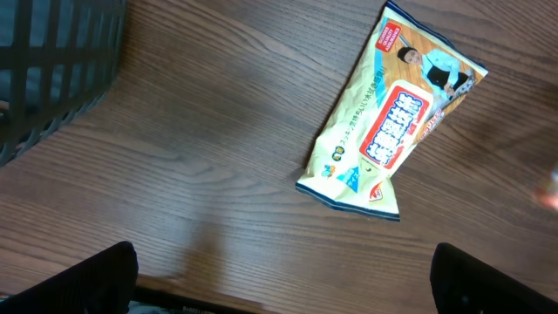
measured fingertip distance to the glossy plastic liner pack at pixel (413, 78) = 27.8 cm
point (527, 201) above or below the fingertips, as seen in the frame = above
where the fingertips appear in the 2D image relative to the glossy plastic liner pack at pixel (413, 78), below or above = below
